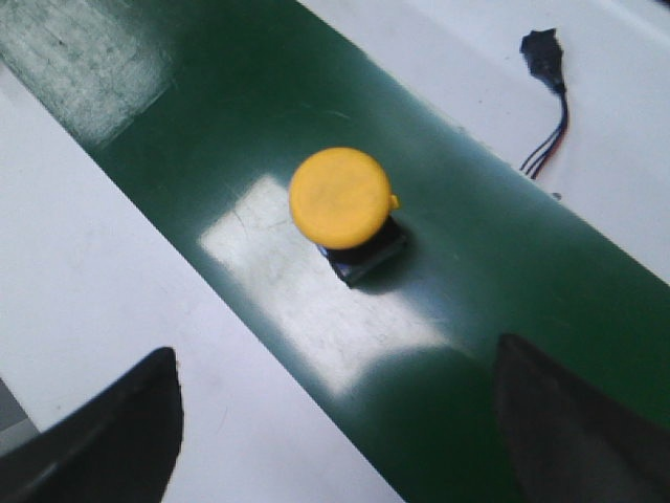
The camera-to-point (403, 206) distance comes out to 252 mm.
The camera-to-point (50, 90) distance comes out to 306 mm.
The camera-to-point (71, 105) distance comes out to 301 mm.
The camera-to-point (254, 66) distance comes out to 288 mm.
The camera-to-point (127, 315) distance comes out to 334 mm.
